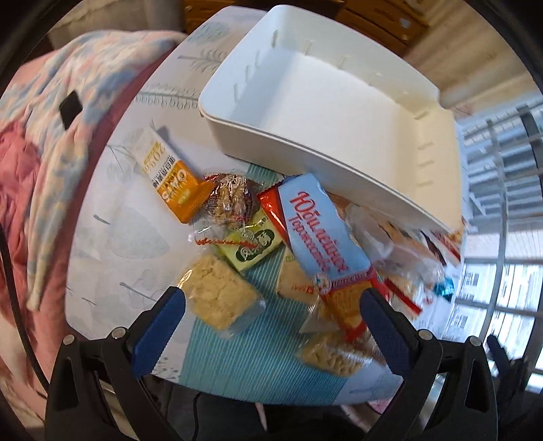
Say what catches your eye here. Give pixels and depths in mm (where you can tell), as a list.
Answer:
- green packet [257, 249]: 191 mm
- white tray [339, 112]: 237 mm
- long blue-and-red biscuit pack [319, 244]
- orange-and-white box [170, 173]: 181 mm
- table [112, 244]: 186 mm
- clear-wrapped brown cookie [231, 200]

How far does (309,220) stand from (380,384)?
29.1 cm

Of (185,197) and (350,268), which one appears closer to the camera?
(350,268)

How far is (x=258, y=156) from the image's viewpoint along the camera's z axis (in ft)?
0.597

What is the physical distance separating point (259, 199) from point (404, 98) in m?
0.313

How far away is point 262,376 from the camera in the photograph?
0.660 ft

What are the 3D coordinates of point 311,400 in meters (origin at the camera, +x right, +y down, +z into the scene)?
(0.056, 0.229, 0.207)

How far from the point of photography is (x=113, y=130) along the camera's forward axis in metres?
0.194

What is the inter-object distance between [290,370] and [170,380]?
0.483 ft

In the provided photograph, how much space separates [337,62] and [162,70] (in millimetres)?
271

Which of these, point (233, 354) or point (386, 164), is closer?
point (233, 354)

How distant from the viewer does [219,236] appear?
0.673ft

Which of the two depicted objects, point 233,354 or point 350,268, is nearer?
point 350,268

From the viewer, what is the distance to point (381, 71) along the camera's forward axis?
22.6 cm

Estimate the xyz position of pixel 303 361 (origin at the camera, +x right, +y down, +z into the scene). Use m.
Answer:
(0.039, 0.154, 0.207)

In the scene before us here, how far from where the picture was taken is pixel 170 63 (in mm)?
209

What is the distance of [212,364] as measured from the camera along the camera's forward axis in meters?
0.193

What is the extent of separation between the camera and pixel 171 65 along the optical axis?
209mm
